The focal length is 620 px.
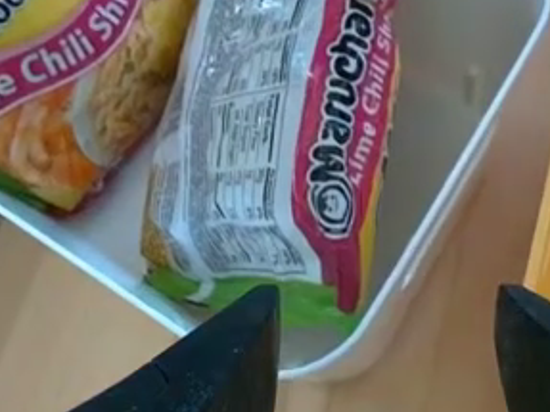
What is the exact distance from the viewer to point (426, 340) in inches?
8.22

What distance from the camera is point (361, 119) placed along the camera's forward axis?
16.0 cm

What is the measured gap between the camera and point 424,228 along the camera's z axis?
143mm

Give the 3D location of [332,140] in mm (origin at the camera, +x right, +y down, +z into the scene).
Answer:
(15, -17, 158)

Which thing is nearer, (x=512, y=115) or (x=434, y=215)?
(x=434, y=215)

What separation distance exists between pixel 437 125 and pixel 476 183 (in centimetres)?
2.9

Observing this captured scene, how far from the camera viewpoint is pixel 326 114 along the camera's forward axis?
160mm

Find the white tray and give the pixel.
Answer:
(466, 158)

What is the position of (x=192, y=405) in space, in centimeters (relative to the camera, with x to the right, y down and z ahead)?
(-0.8, 2.1, 6.6)

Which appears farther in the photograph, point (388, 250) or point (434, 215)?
point (388, 250)

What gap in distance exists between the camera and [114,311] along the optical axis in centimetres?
24.2

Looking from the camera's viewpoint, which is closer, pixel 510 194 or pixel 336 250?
pixel 336 250

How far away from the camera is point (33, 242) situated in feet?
0.86

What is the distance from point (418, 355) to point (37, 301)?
149mm

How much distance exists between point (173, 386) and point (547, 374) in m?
0.05

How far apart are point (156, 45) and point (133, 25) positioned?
0.01 m

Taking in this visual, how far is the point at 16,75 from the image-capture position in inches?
8.09

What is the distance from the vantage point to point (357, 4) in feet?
0.55
